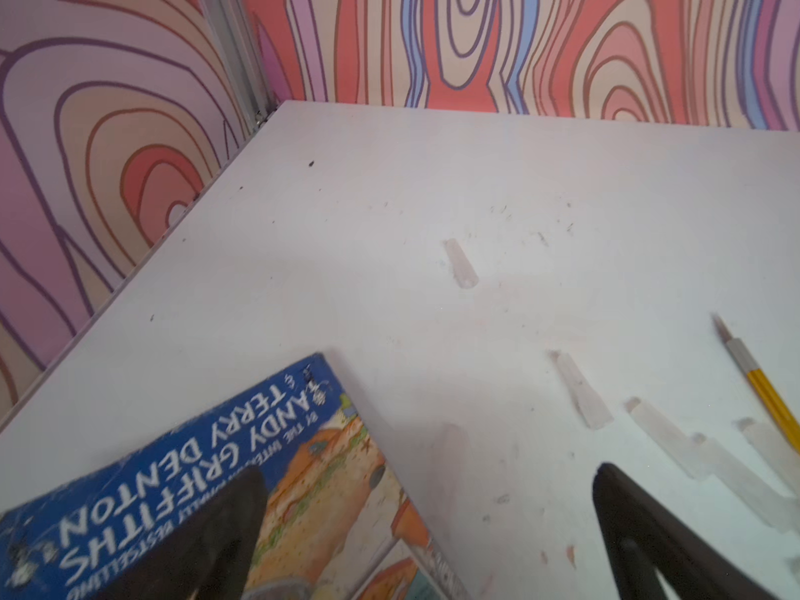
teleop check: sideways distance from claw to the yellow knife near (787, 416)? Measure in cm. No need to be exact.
20 centimeters to the right
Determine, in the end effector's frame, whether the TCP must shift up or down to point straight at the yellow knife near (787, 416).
down
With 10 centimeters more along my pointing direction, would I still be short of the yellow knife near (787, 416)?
no
